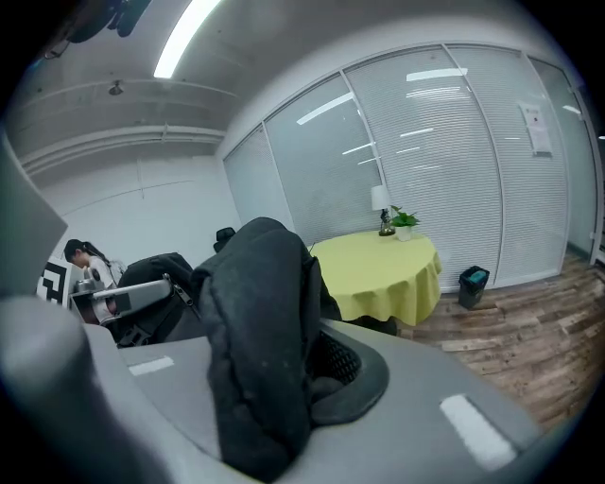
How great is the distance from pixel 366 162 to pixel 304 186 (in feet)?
2.296

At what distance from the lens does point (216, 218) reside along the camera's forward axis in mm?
2149

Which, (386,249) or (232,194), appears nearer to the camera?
(386,249)

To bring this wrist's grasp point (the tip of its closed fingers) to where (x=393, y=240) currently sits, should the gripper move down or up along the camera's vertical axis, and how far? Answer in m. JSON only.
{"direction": "up", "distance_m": 0.065}

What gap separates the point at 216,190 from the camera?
2150 mm

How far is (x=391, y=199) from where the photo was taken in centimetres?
114.1

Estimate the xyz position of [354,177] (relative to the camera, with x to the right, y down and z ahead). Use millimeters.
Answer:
(496, -622, 1253)

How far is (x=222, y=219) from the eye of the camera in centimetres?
221.7

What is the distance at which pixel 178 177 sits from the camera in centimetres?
173.8

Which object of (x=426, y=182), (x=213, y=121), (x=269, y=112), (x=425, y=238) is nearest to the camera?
(x=425, y=238)

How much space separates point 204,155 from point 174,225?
137.0 centimetres

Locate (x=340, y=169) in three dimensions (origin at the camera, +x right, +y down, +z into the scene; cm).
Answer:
(37.3, -71.8, 129.8)

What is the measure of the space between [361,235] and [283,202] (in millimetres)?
1049

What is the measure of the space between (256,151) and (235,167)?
54.4 cm

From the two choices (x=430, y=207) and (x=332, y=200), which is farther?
(x=332, y=200)

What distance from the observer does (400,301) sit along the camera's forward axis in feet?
1.559

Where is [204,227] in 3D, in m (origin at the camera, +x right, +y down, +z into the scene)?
(-1.581, -0.240, 2.028)

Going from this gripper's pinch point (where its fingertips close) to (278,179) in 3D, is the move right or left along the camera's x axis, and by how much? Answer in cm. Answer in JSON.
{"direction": "left", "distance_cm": 30.2}

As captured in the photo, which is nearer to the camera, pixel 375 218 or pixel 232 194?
pixel 375 218

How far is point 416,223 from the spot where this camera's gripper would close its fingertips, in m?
0.942

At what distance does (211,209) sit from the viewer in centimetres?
210.1

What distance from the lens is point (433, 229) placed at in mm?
1012

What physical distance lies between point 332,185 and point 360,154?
411 mm

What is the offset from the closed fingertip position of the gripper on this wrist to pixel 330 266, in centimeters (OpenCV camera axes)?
(16.5, 8.5, 70.4)

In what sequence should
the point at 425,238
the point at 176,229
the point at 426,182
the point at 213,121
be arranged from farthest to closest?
the point at 213,121 → the point at 176,229 → the point at 426,182 → the point at 425,238

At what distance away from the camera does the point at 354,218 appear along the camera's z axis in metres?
1.389

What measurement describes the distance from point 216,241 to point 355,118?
249.3cm
